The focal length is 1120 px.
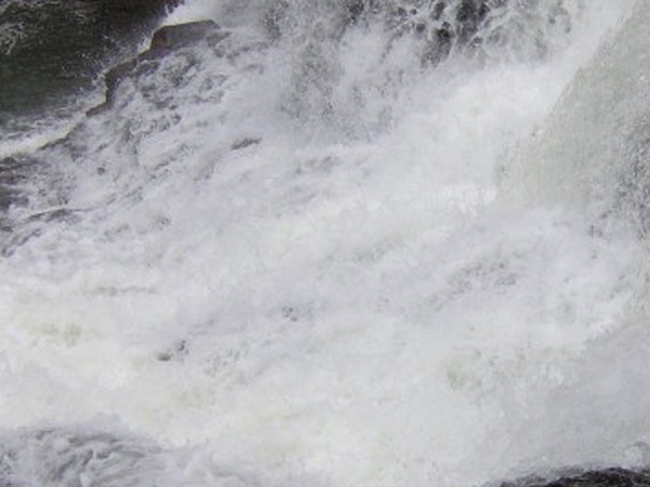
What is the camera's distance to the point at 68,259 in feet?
21.7

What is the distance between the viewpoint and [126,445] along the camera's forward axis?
498 centimetres

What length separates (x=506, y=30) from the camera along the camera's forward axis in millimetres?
7258

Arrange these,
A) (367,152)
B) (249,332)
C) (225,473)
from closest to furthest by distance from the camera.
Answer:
(225,473) < (249,332) < (367,152)

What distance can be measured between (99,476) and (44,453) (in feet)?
1.24

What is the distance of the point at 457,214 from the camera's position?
638 cm

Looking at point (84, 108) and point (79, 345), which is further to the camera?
point (84, 108)

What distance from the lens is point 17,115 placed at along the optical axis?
8658 millimetres

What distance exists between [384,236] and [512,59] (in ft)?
5.57

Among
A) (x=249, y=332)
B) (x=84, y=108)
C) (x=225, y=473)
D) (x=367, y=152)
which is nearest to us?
(x=225, y=473)

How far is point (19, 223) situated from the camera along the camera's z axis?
7.06 metres

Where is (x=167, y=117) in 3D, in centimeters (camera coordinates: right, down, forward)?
(-113, -90, 810)

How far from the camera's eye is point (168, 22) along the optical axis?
32.7ft

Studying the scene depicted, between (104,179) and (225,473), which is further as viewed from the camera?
(104,179)

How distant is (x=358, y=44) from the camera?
8190mm

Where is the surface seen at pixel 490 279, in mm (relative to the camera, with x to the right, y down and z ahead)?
(848, 187, 5700)

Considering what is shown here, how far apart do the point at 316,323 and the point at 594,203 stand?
161cm

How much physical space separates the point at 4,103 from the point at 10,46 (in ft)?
3.45

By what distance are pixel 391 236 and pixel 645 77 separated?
5.41 ft

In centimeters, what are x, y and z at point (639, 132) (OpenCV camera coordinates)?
(164, -58, 573)

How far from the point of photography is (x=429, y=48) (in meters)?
7.73

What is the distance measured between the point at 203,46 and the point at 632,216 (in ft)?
14.6
